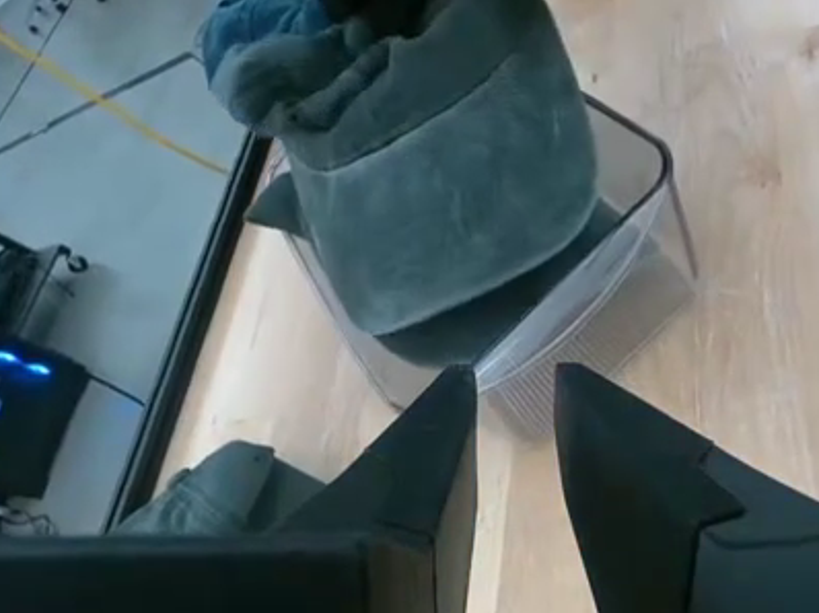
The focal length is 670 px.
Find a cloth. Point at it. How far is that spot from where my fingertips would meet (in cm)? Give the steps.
Where the fingertips would meet: at (505, 386), depth ≈ 11.0 cm
Cloth: at (435, 194), depth ≈ 25.8 cm
Ahead = object depth - fingertip depth = 25.8 - 11.0 = 14.8 cm
Right of the fingertips ≈ -1.3 cm
Down from the fingertips ≈ -4.8 cm
Distance = sqrt(ahead^2 + right^2 + down^2) = sqrt(14.8^2 + (-1.3)^2 + (-4.8)^2) = 15.6 cm
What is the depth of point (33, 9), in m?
5.251
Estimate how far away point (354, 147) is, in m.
0.257
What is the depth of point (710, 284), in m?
0.331
